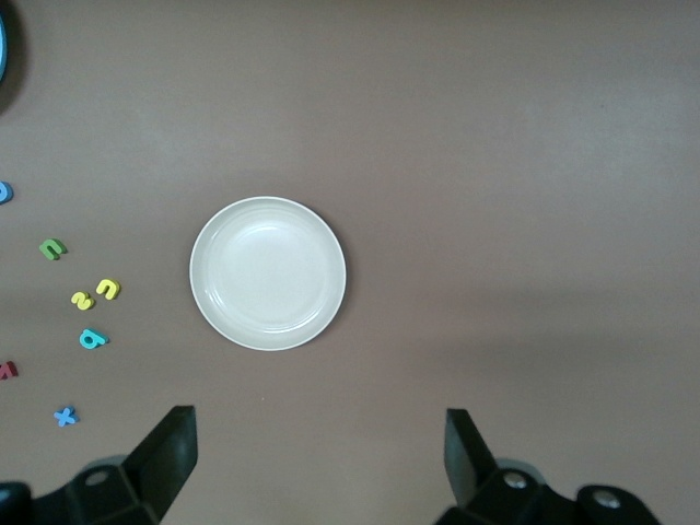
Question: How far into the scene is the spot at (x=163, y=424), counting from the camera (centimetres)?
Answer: 13.3 cm

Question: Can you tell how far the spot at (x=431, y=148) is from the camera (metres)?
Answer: 0.533 m

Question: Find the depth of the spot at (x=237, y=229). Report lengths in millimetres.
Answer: 546 mm

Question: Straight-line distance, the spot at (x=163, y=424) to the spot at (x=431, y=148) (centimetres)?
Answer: 47.4 cm

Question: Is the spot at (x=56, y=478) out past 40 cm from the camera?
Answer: yes

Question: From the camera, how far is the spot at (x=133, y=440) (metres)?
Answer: 0.601 m

